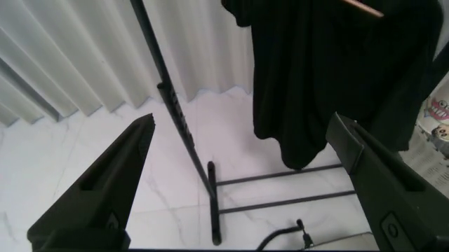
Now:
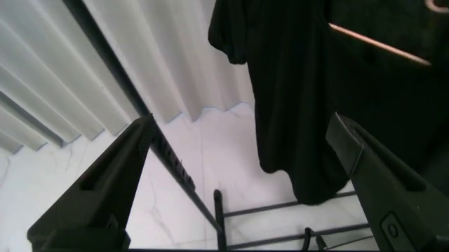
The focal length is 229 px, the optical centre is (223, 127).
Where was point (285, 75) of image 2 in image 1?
[280, 34]
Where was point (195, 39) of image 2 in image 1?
[195, 19]
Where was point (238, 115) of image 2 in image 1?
[232, 97]
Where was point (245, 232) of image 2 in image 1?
[236, 198]
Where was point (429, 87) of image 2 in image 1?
[387, 29]
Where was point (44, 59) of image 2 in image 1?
[48, 29]
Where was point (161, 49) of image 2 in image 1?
[163, 26]
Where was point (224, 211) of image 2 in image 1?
[217, 180]
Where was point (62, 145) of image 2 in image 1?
[58, 119]
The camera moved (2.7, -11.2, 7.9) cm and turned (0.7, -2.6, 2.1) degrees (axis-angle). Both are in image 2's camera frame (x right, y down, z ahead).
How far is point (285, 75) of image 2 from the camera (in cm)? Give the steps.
In image 1: (280, 34)
Lens distortion: small
Corrected for the turn = (280, 34) rotated by (-0.7, 2.6, -2.1) degrees = (287, 34)
Parallax in y = 34 - 75 = -41 px
Pixels from centre = 34 - 127 = -93 px
Depth = (focal length * move down - pixels from centre * move ahead) / parallax = (229 * (-11.2) - (-93) * 7.9) / (-41) = (-2564.8 - (-734.7)) / (-41) = -1830.1 / (-41) = 44.6 cm
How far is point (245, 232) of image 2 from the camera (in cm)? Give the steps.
In image 1: (236, 198)
Lens distortion: small
Corrected for the turn = (236, 198) rotated by (-0.7, 2.6, -2.1) degrees = (249, 201)
Parallax in y = 201 - 232 = -31 px
Pixels from centre = 201 - 127 = 74 px
Depth = (focal length * move down - pixels from centre * move ahead) / parallax = (229 * (-11.2) - 74 * 7.9) / (-31) = (-2564.8 - 584.6) / (-31) = -3149.4 / (-31) = 101.6 cm
